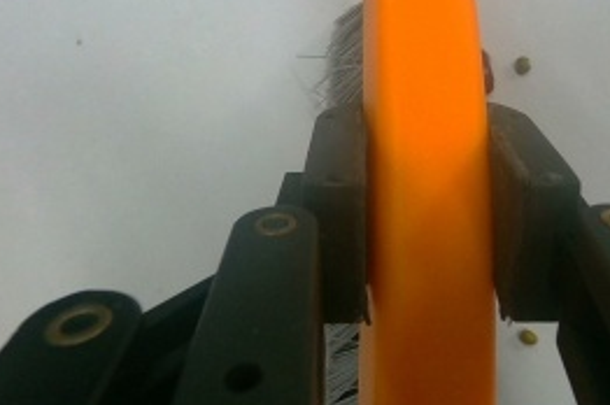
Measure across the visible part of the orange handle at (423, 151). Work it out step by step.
Real span ≈ 2.0 cm
Edge pixels: (371, 151), (485, 151)
Span in the image = 485 - 371 = 114 px
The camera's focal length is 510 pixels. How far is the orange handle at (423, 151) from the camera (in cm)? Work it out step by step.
Depth = focal length × real span / span in the image = 510 × 2.0 / 114 = 8.9 cm
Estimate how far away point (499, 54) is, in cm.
16.8
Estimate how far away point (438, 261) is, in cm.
8.4
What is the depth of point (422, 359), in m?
0.083
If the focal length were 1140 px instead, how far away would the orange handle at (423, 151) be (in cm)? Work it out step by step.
Depth = focal length × real span / span in the image = 1140 × 2.0 / 114 = 20.0 cm
